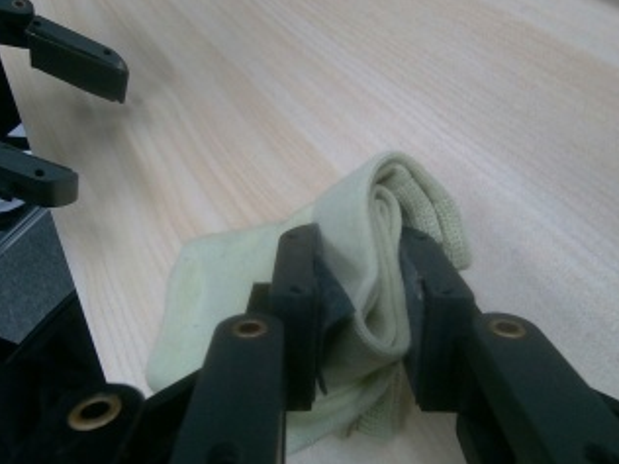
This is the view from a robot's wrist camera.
Query: How far off is the spot at [351, 312] from whoever took this picture? Report lengths in mm. Digits only.
Result: 78
Query: Distance from the spot at [47, 24] to the sock seen at [210, 280]? Report lengths in mm. Digits only.
Result: 149
Query: Tell me whether the sock seen at [210, 280] is closer to the camera than the spot at [527, 290]. Yes or no?
Result: No
